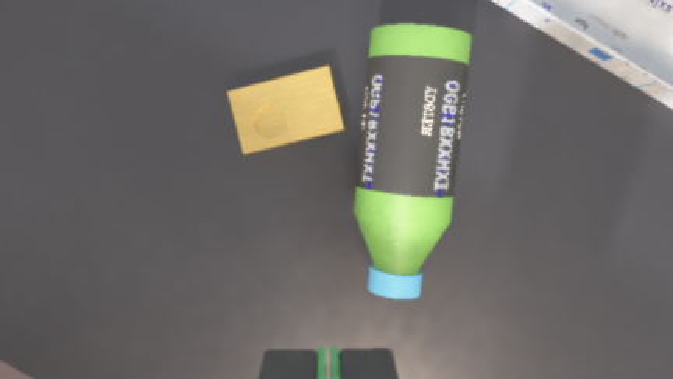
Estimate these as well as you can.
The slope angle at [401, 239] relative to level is 27 degrees.
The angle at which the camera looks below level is 83 degrees.
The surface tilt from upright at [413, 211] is 82 degrees.
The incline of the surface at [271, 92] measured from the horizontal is 0 degrees.
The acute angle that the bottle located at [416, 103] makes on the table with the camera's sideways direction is 85 degrees.
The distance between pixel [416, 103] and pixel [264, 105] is 95 millimeters.
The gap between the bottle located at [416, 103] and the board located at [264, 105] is 12 millimeters.
